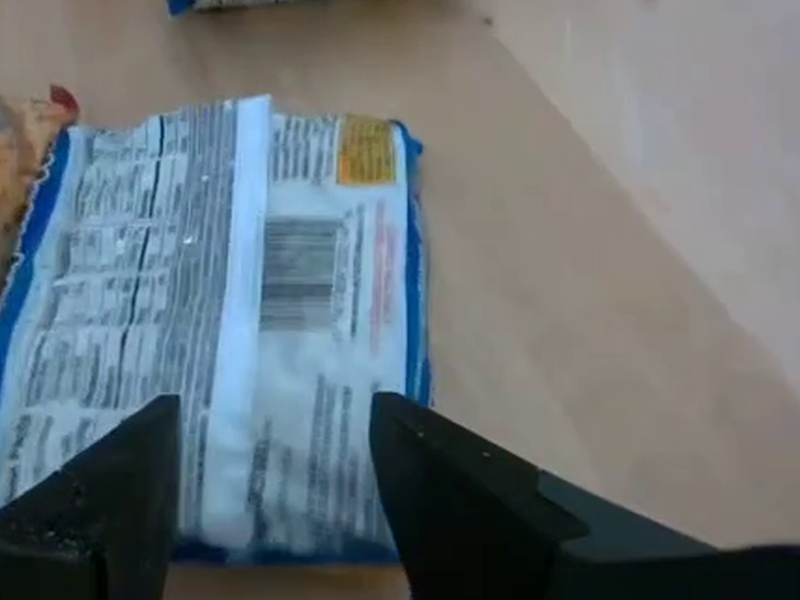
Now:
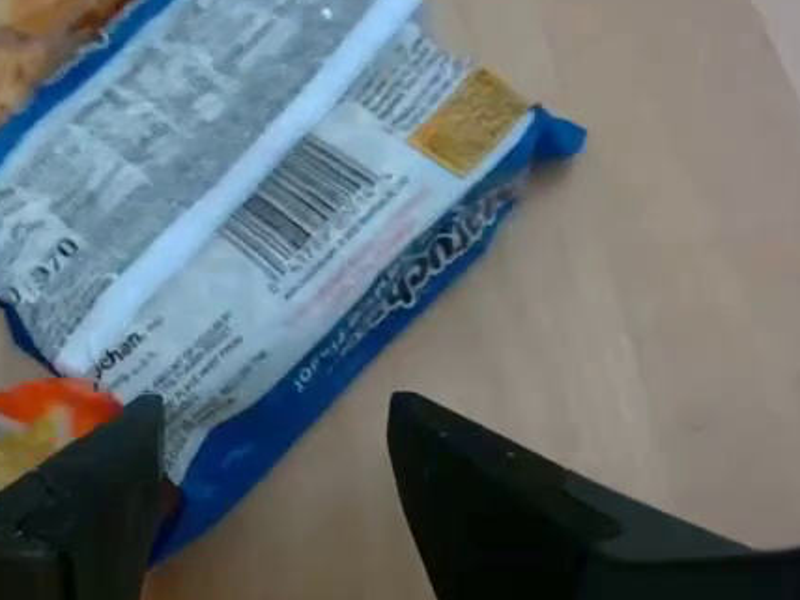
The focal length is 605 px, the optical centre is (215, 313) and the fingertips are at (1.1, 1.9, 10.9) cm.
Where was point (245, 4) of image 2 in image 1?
[125, 162]
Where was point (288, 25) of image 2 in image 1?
[177, 158]
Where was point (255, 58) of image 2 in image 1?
[168, 193]
